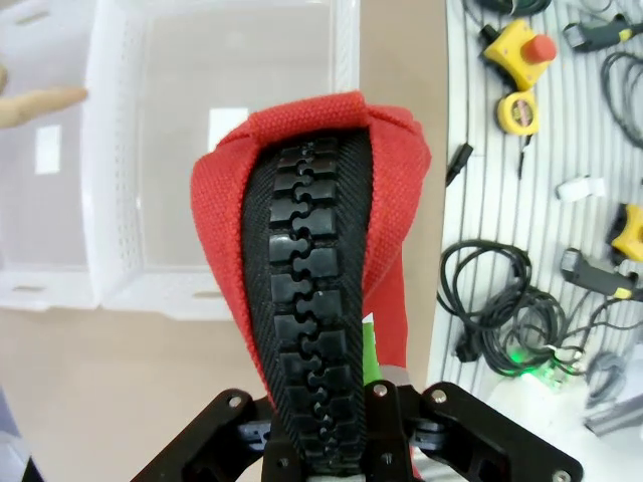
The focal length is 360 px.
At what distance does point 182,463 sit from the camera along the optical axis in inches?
3.10

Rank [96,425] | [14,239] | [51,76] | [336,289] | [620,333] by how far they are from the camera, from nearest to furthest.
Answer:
[336,289]
[51,76]
[14,239]
[96,425]
[620,333]

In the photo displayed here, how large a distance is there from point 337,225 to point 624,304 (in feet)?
2.429

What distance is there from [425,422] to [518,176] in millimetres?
487

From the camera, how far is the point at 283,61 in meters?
0.304

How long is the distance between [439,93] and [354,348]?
12.64 inches

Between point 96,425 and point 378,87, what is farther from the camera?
point 96,425

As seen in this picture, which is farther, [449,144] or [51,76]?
[449,144]

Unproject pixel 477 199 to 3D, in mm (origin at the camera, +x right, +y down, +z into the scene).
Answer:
(219, -68, 484)

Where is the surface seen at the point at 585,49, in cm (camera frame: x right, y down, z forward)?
(42.4, -32.0, 41.6)

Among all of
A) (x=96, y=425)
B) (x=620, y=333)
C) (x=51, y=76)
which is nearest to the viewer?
(x=51, y=76)

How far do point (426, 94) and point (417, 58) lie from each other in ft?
0.124

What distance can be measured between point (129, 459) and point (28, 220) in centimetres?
33.4

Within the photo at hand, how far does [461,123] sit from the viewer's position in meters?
0.460

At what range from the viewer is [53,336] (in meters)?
0.345

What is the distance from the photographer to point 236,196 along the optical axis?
0.254 feet

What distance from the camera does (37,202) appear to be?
311mm

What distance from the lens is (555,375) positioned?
18.78 inches

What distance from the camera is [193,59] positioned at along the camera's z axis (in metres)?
0.298

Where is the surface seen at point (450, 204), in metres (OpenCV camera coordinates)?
(0.176, -0.059, 0.482)

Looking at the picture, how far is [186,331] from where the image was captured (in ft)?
1.160

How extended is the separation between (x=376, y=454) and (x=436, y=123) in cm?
31.6

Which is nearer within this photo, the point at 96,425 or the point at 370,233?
the point at 370,233
